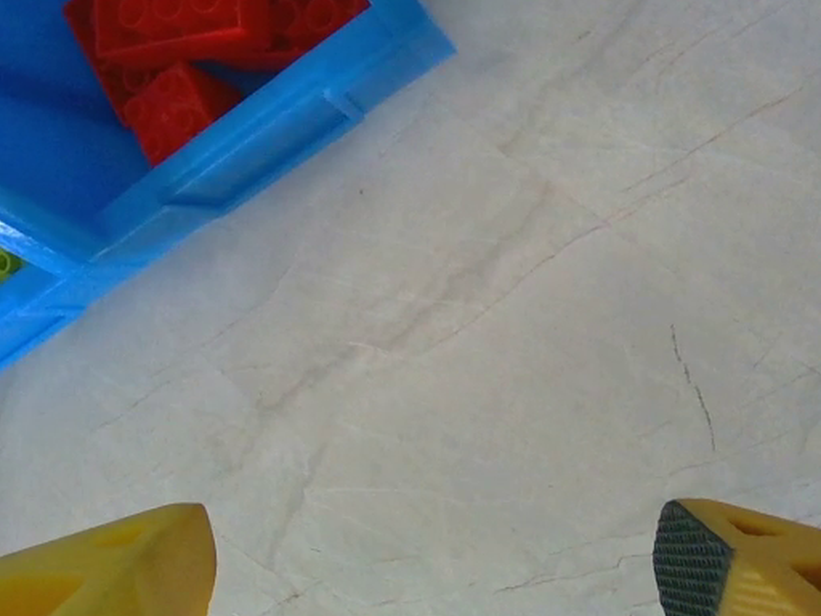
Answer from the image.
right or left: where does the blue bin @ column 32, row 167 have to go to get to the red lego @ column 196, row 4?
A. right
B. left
A.
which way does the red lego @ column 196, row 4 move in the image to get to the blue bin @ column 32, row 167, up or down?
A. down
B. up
A.
